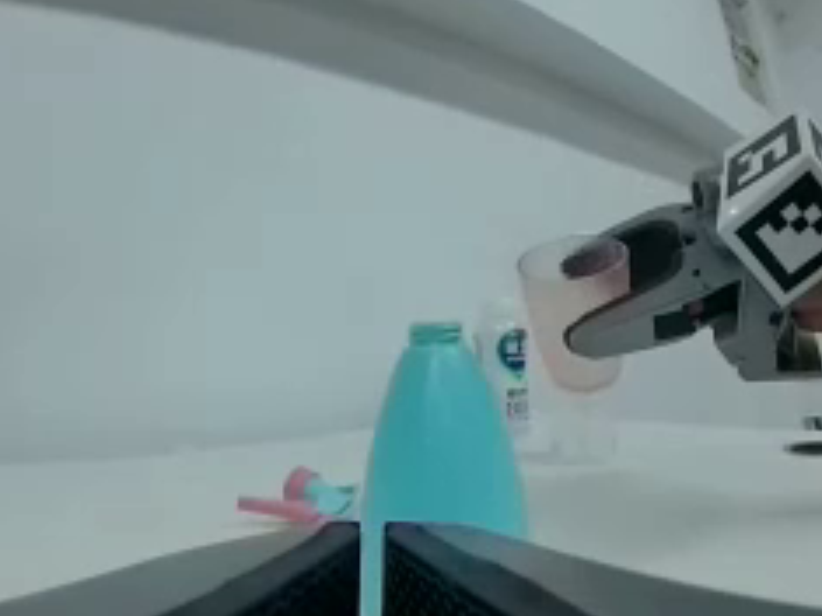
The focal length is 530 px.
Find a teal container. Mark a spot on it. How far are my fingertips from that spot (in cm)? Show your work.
Where the fingertips would meet: at (412, 510), depth ≈ 11.0 cm
Teal container: at (438, 467), depth ≈ 21.5 cm
Ahead = object depth - fingertip depth = 21.5 - 11.0 = 10.5 cm
Right of the fingertips ≈ 1.8 cm
Down from the fingertips ≈ 3.1 cm
Straight-line distance = √(ahead² + right² + down²) = √(10.5² + 1.8² + 3.1²) = 11.1 cm
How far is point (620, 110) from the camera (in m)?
1.306
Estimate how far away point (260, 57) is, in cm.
77.5
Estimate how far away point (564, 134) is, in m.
1.163
